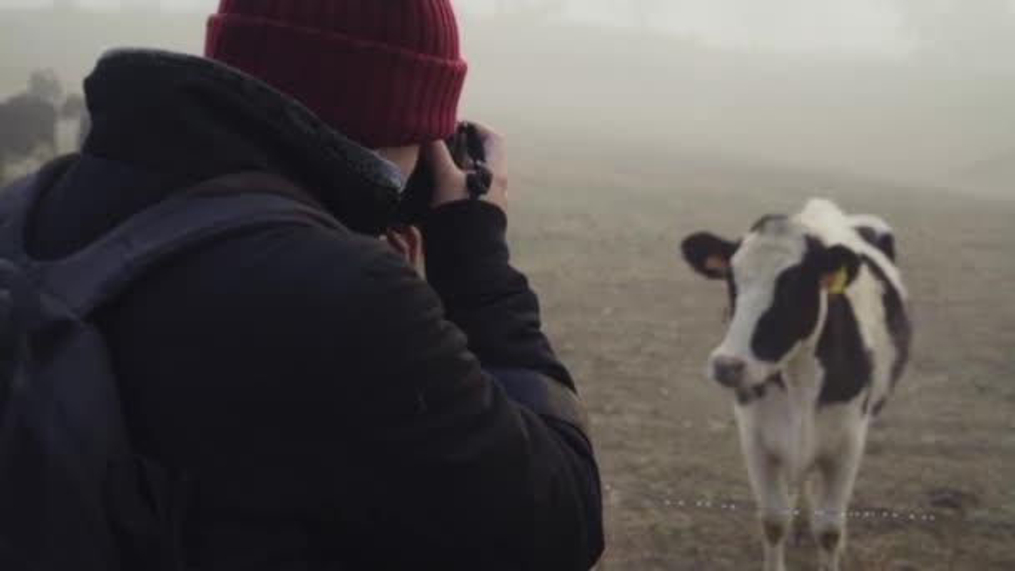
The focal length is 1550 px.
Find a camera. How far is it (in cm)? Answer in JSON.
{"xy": [424, 177], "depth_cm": 137.7}
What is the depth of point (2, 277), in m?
1.119
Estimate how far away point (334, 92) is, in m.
1.285
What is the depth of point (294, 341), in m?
1.104
